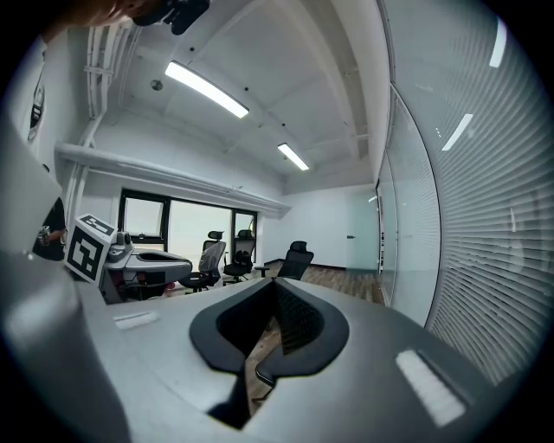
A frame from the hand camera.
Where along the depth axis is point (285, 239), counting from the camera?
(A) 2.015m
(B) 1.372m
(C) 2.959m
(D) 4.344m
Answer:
(D) 4.344m
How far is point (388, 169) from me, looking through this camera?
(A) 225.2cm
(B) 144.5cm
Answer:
(B) 144.5cm
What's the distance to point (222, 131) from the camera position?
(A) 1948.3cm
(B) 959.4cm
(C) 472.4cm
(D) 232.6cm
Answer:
(D) 232.6cm
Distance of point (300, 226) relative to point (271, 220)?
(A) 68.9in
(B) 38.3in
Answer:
(B) 38.3in
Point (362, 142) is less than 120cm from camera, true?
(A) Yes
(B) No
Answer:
(B) No
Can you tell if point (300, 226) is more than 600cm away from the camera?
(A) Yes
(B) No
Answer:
(B) No
